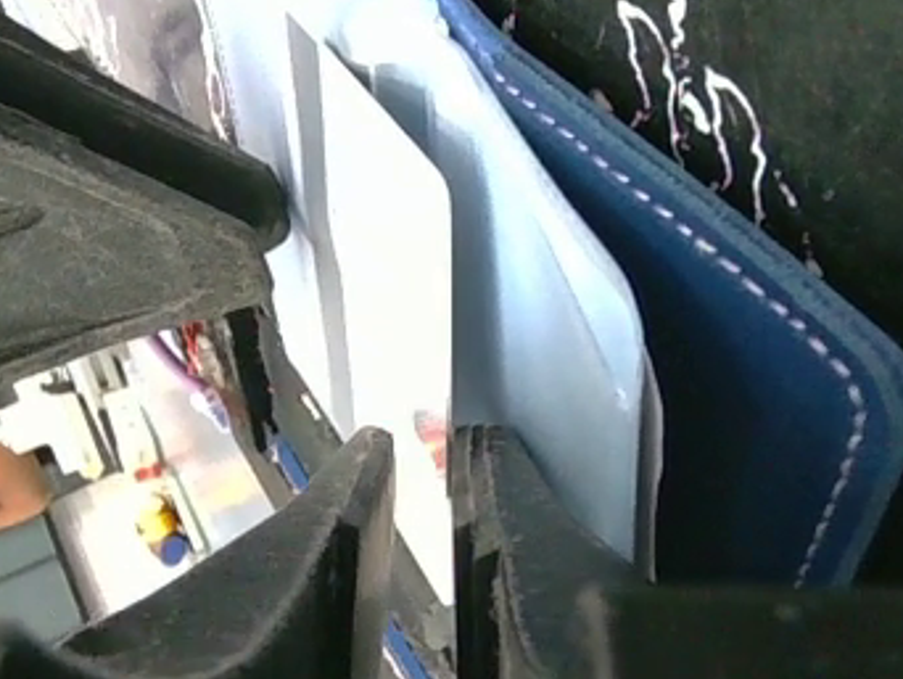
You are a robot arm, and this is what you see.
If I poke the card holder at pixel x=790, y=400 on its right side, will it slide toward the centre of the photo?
yes
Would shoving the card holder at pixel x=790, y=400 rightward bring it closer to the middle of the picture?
no
